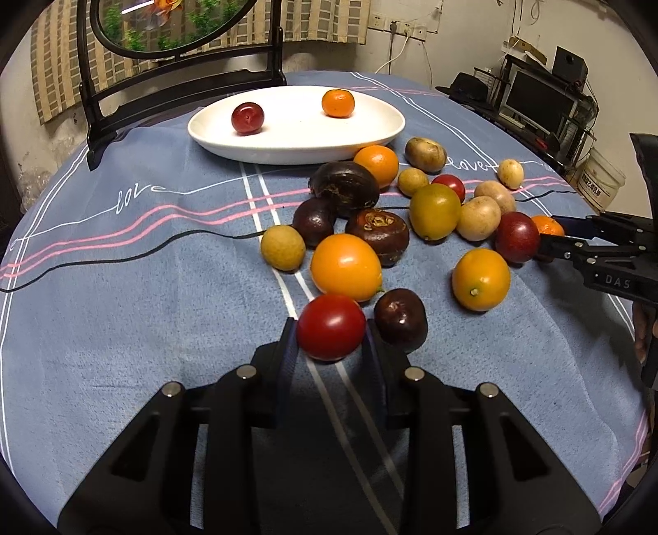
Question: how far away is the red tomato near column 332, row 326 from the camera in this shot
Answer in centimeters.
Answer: Close to 10.1 centimeters.

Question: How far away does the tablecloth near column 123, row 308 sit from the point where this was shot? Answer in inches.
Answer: Somewhere near 4.6 inches.

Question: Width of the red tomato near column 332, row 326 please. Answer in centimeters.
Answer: 3.0 centimeters

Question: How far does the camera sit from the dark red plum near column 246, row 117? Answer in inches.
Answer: Looks like 9.4 inches.

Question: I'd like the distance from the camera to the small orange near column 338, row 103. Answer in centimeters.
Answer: It's 28.6 centimeters away.

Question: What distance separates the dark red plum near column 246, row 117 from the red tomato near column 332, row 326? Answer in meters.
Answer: Best guess: 0.248 meters.

